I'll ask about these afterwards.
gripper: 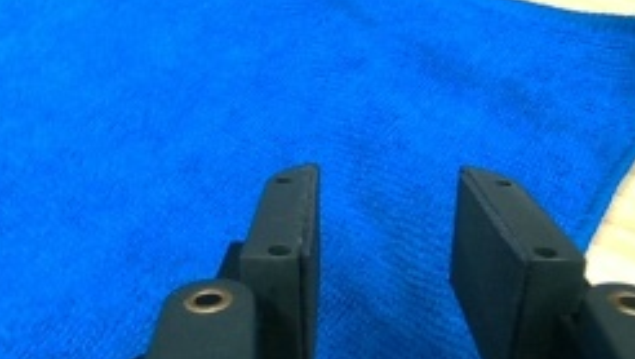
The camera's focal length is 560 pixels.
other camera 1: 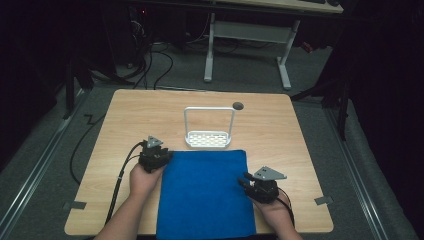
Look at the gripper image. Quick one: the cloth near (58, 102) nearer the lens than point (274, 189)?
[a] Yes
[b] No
[b]

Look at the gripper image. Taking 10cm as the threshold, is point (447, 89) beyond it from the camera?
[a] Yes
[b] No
[a]

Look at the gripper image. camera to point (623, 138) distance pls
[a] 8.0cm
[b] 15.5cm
[b]

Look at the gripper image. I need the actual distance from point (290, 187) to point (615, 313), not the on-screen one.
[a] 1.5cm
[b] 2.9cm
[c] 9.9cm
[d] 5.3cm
[d]

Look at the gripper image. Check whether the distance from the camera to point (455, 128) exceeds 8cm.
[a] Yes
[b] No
[a]

